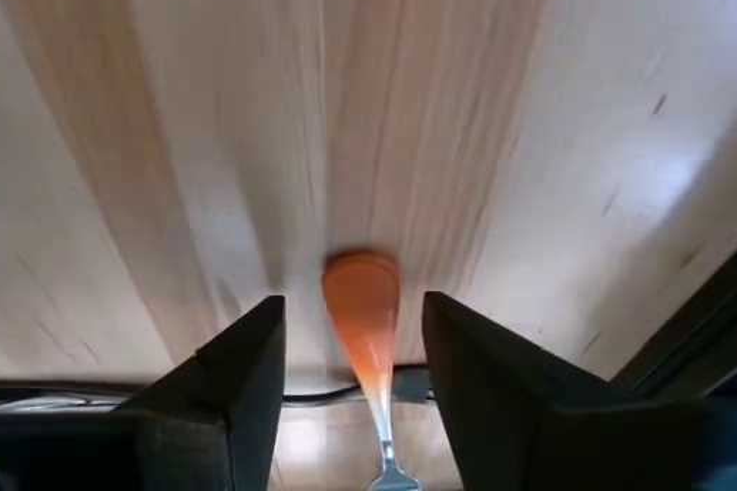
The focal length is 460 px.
Input: In a left-right flipped copy of this picture, which side would the fork located at (365, 320) be on relative to the dark-handled utensil located at (62, 394), left or right?
Output: Left
Input: A point one quarter of the way from the dark-handled utensil located at (62, 394) toward the fork located at (365, 320) lies on which side of the dark-handled utensil located at (62, 394), left or right?
Output: Right
Input: A scan reads the image's pixels row by row starting from the bottom. Which does it reach first, the fork located at (365, 320) or the dark-handled utensil located at (62, 394)?
Output: The dark-handled utensil
